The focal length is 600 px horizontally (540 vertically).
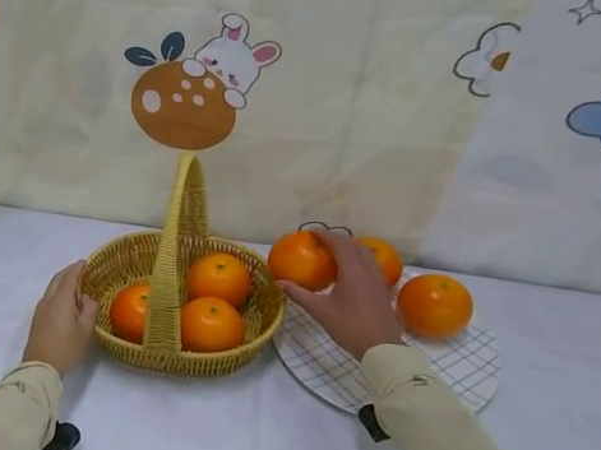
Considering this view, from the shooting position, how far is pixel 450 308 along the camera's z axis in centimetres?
75.4

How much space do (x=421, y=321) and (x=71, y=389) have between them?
16.09 inches

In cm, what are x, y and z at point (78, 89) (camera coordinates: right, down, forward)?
(-27.2, -19.0, 70.2)

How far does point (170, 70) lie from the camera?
26.64 inches

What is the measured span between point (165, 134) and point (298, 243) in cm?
23.1

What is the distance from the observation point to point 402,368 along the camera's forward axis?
55.4cm

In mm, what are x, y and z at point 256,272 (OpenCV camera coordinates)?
(-56, 67, 770)

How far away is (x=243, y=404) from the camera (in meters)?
0.68

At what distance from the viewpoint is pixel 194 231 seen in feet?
2.47

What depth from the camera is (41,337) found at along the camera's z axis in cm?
57.0

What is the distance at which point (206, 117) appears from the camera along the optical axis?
2.345 feet

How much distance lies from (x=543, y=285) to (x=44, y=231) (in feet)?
2.23

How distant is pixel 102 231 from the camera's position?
2.760ft

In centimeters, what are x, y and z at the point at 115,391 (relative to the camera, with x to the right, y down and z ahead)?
(-20.3, 20.9, 65.2)

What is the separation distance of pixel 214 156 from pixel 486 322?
39.4cm

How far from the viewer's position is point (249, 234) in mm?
858

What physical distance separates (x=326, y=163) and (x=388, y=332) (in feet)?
0.82
